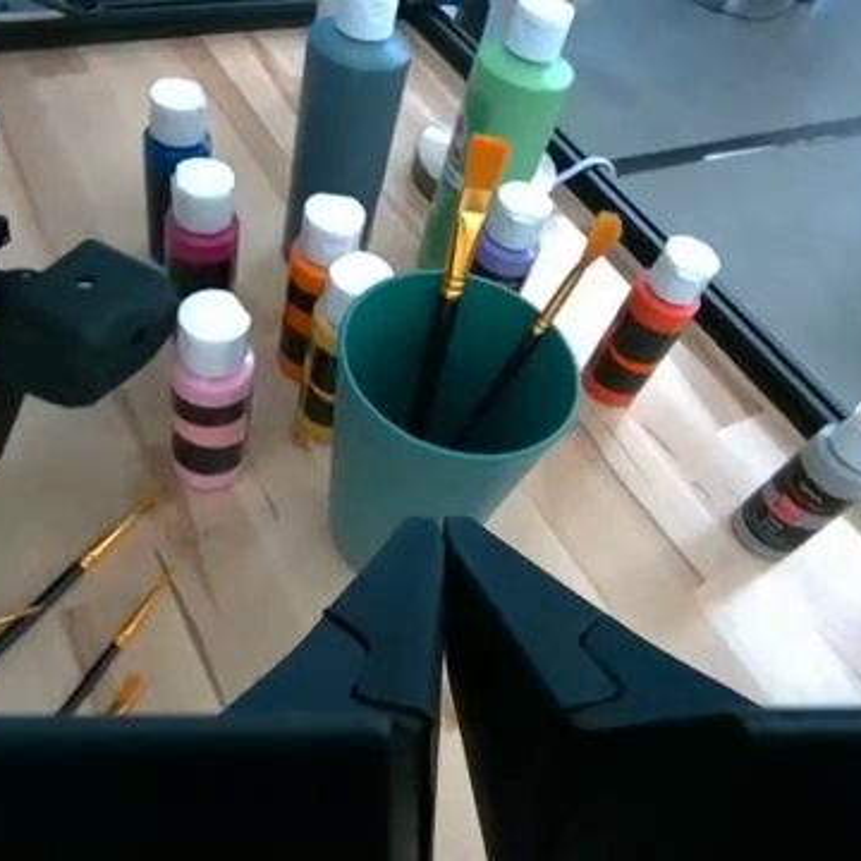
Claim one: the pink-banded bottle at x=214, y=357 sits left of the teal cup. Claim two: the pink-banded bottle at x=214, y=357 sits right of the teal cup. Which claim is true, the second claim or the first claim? the first claim
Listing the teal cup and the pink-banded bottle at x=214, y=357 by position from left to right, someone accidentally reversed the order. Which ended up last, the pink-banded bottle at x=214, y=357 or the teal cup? the pink-banded bottle
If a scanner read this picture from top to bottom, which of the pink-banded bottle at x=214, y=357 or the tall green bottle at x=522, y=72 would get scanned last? the pink-banded bottle
